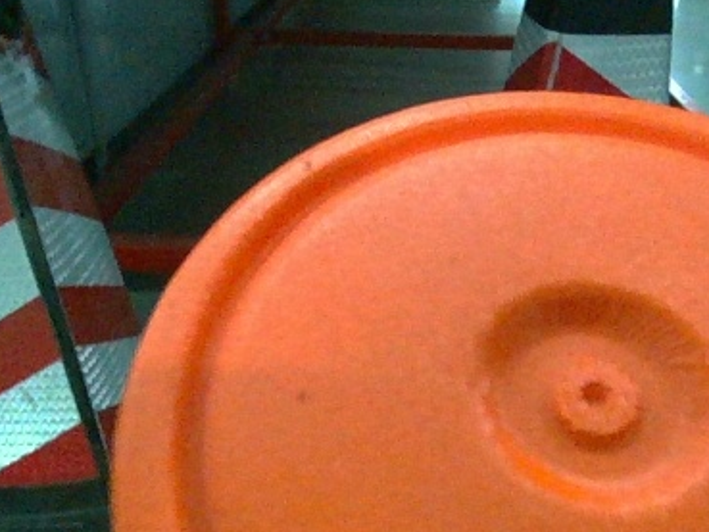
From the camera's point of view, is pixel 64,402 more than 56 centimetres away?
Yep
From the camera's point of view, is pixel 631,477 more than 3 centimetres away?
Yep
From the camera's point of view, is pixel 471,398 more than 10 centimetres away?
Nope
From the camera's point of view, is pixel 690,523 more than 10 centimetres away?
Nope
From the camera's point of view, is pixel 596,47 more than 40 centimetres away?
Yep
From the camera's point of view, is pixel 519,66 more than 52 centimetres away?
Yep
